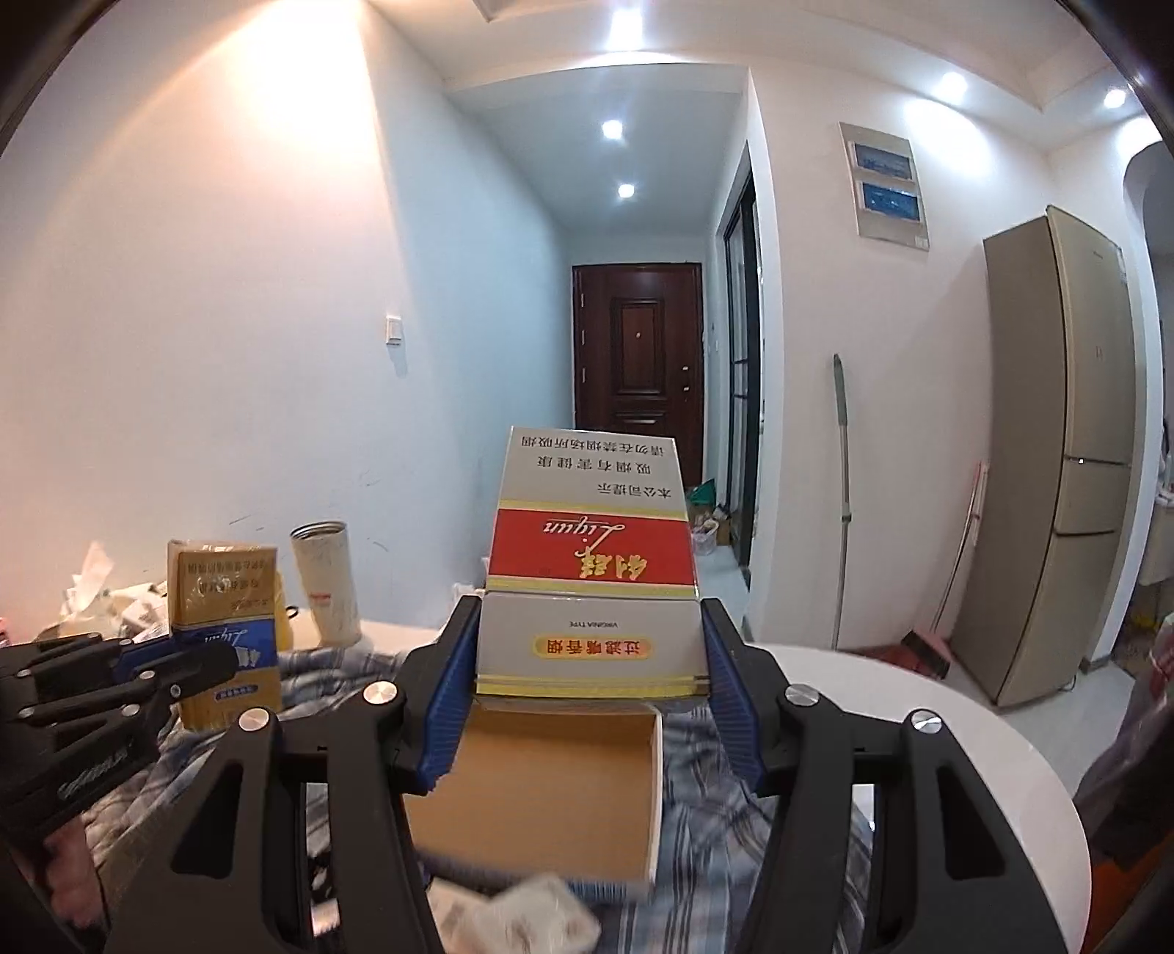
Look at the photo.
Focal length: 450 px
0.88 inches: is the box at pixel (593, 610) wider than that? (Y/N) Y
Report the depth value at the box at pixel (593, 610). The box at pixel (593, 610) sits about 4.2 inches away.
